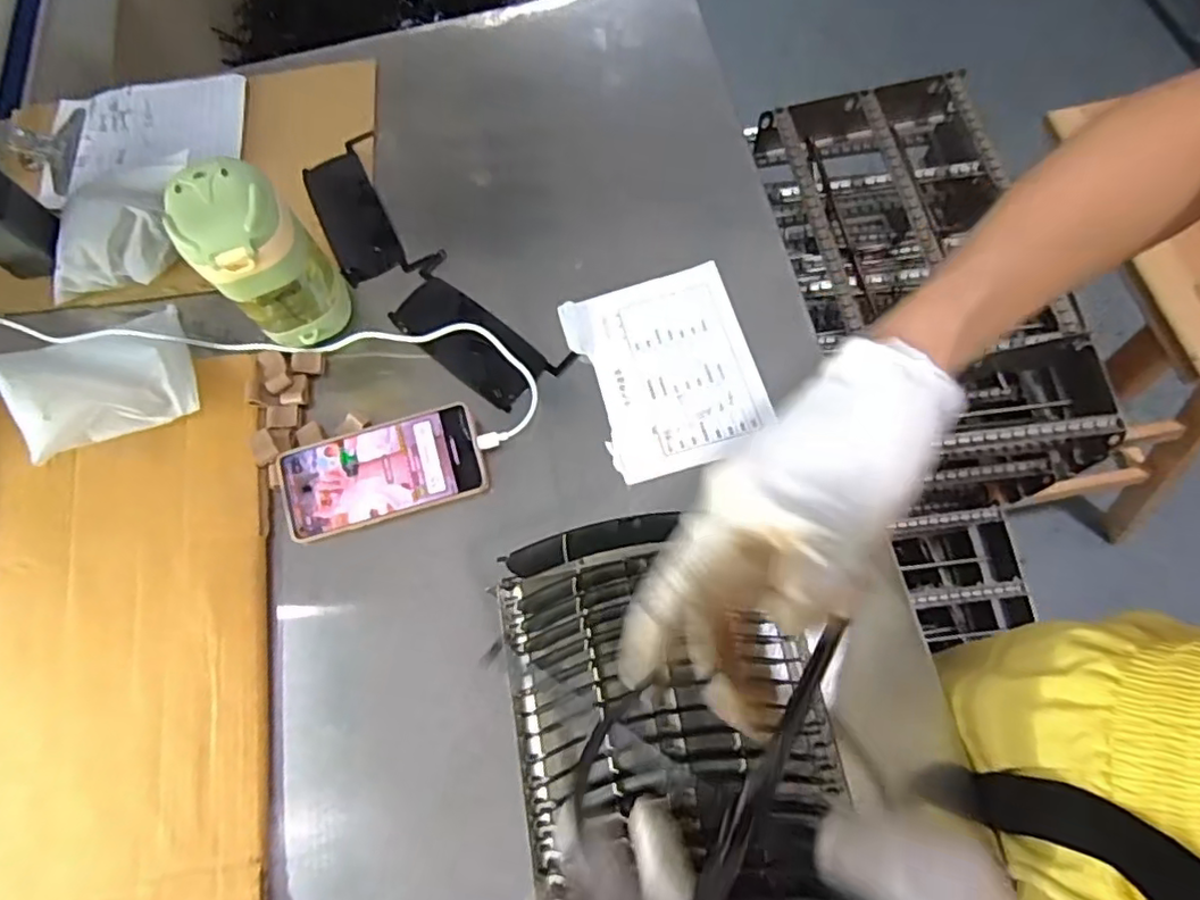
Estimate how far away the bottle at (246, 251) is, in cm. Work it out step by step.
Edge pixels: (186, 168), (325, 342)
Actual size across the line of sight ≈ 17.9 cm
Size in the image = √((325 − 186)² + (342 − 168)²) = 223 px
Focal length ≈ 680 px
Distance from the camera = focal length × actual size / size in the image = 680 × 17.9 / 223 = 54.6 cm
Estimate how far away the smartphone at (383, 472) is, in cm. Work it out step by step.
Edge pixels: (283, 501), (478, 444)
Actual size across the line of sight ≈ 16.2 cm
Size in the image = √((478 − 283)² + (501 − 444)²) = 203 px
Distance from the camera = focal length × actual size / size in the image = 680 × 16.2 / 203 = 54.3 cm
